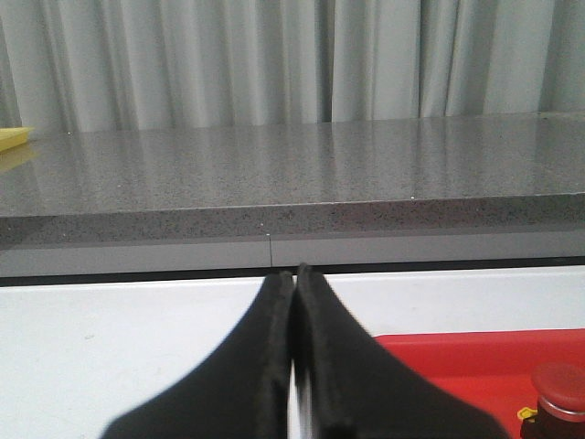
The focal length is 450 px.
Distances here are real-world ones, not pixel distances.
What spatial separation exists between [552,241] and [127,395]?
50.8 cm

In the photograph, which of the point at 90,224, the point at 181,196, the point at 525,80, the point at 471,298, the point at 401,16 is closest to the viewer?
the point at 471,298

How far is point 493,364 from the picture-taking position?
1.259 ft

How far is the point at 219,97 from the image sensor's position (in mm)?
1166

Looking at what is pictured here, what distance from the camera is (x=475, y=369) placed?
38.4 cm

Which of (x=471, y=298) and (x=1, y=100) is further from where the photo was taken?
(x=1, y=100)

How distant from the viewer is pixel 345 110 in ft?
3.77

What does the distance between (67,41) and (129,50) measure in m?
0.15

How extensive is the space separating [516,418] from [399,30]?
0.92 m

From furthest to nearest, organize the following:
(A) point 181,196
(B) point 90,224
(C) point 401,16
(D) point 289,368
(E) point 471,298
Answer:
(C) point 401,16 → (A) point 181,196 → (B) point 90,224 → (E) point 471,298 → (D) point 289,368

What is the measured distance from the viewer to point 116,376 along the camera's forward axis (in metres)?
0.42

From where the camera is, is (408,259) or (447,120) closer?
(408,259)

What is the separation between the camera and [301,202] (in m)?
0.55

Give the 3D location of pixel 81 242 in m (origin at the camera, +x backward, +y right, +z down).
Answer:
(-0.572, -0.268, 0.055)

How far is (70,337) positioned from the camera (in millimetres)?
477

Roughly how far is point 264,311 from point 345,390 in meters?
0.04

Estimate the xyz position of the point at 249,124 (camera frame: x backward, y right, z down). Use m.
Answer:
(-1.179, -0.116, -0.196)

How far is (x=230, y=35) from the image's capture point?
111.2cm

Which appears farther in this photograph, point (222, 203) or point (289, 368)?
point (222, 203)

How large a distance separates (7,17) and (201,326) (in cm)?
101.2

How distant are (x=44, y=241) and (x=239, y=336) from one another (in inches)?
22.54

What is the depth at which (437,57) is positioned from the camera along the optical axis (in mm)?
1084

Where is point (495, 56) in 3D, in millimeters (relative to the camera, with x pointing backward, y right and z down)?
(-1127, 505, -356)
